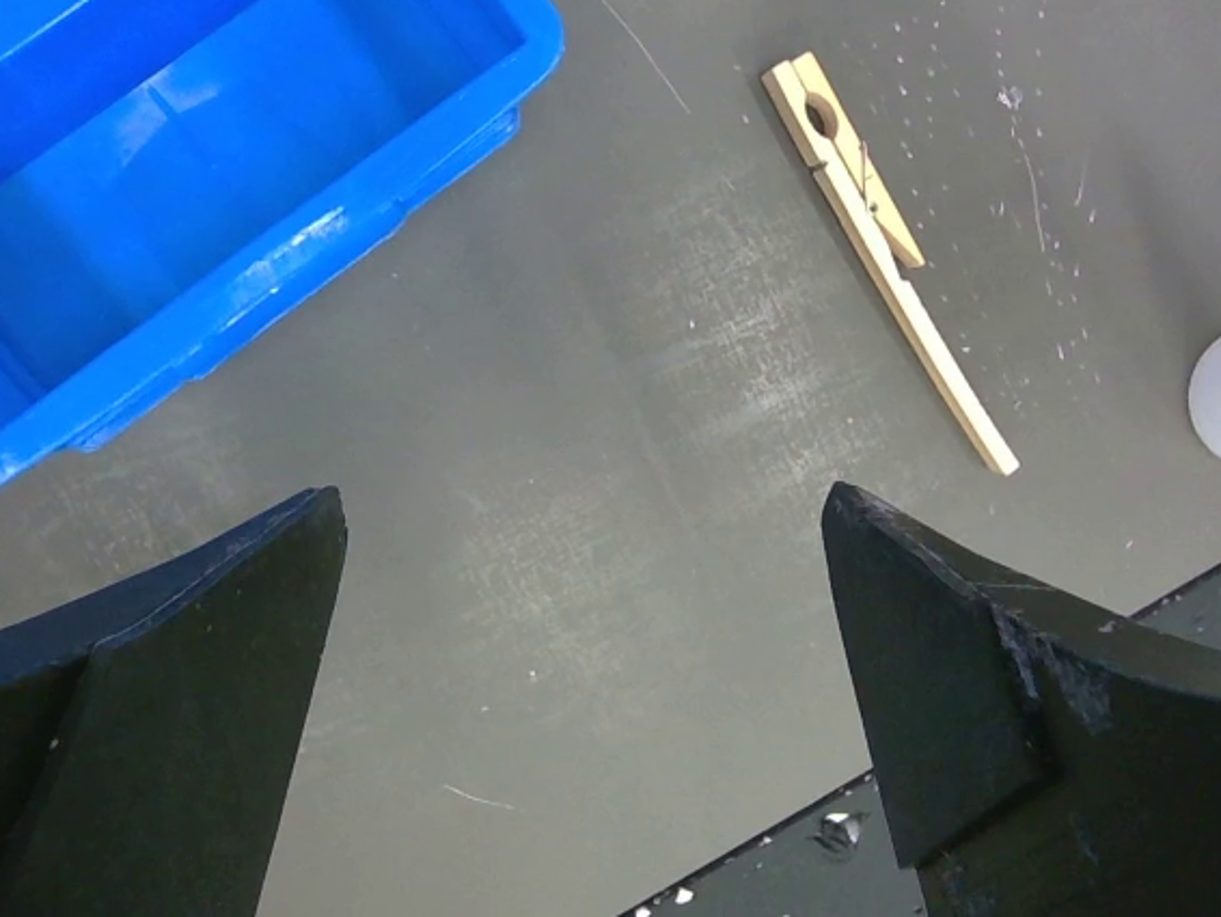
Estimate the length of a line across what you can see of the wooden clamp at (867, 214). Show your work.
Real size ≈ 17.6 cm
Opposite edges: (785, 64), (1010, 474)
Size in the image = sqrt((1010 - 785)^2 + (474 - 64)^2) = 468 px
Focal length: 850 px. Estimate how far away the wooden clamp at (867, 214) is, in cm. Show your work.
Depth = focal length * real size / size in the image = 850 * 17.6 / 468 = 32.0 cm
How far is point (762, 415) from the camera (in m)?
0.320
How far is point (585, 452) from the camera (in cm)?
31.1
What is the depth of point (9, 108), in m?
0.239
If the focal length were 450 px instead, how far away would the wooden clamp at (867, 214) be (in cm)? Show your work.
Depth = focal length * real size / size in the image = 450 * 17.6 / 468 = 16.9 cm
